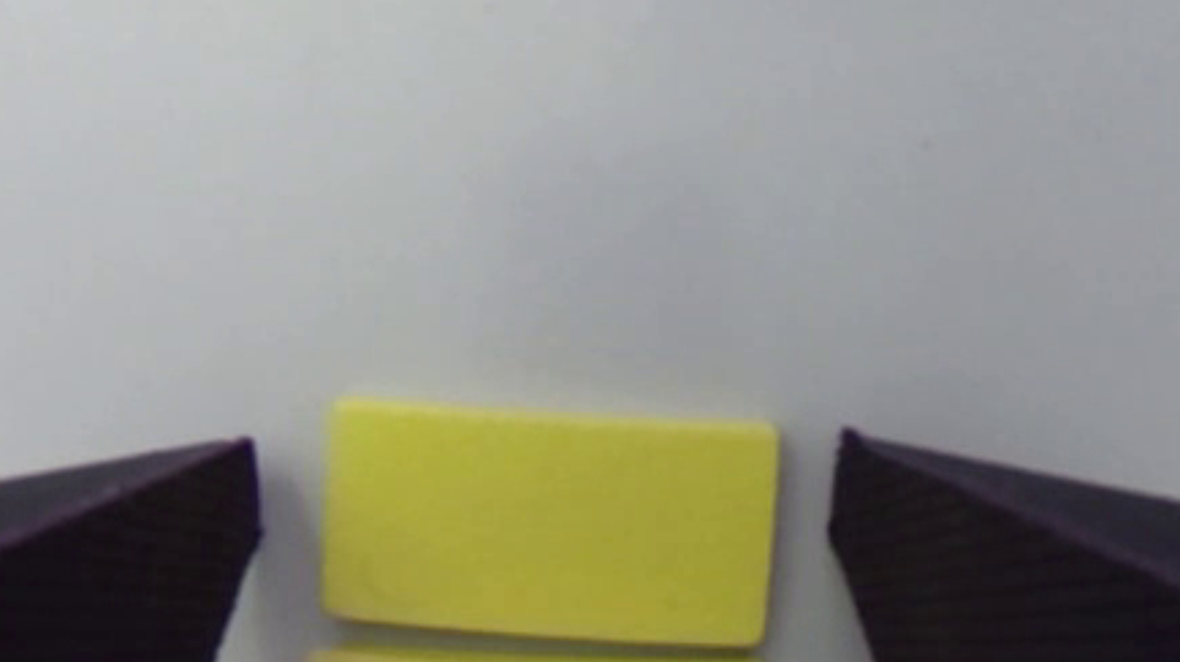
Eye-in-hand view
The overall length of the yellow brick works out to 1.7 in.
